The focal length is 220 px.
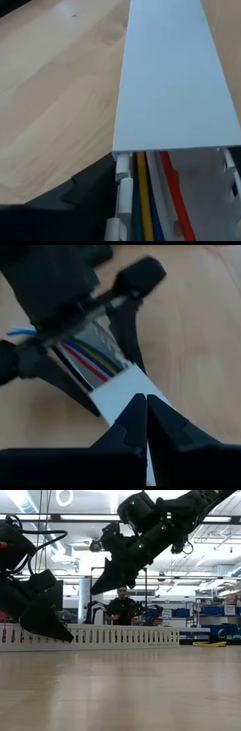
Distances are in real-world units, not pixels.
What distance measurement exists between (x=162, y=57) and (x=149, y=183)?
0.068 meters

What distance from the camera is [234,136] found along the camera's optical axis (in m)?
0.085

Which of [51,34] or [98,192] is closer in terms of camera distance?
[98,192]

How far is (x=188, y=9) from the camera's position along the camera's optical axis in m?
0.147

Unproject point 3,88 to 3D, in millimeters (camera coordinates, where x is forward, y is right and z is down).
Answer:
(199, -95, -26)

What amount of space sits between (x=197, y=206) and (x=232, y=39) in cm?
15.7

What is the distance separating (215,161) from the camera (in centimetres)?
11.6

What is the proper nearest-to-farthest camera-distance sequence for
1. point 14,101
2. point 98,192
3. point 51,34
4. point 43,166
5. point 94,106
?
point 98,192 < point 43,166 < point 94,106 < point 14,101 < point 51,34

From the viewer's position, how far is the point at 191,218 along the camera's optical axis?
10.2 centimetres

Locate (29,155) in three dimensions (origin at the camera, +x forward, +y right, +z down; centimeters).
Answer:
(15.0, -5.6, 2.2)

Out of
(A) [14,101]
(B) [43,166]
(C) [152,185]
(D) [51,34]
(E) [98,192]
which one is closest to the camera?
(E) [98,192]

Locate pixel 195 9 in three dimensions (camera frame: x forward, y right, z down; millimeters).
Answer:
(147, 53, -78)

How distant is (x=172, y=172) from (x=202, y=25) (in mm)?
94

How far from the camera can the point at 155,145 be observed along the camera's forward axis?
0.287ft

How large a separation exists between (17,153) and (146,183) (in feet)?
0.295

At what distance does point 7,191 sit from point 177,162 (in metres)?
0.099

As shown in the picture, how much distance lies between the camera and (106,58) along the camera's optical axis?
20.1 cm

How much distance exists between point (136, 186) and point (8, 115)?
0.391 ft

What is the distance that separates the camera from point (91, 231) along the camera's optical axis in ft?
0.237

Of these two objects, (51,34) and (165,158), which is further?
(51,34)

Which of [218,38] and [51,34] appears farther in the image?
[51,34]

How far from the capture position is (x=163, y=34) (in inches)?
5.24

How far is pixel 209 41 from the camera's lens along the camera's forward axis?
0.406 ft
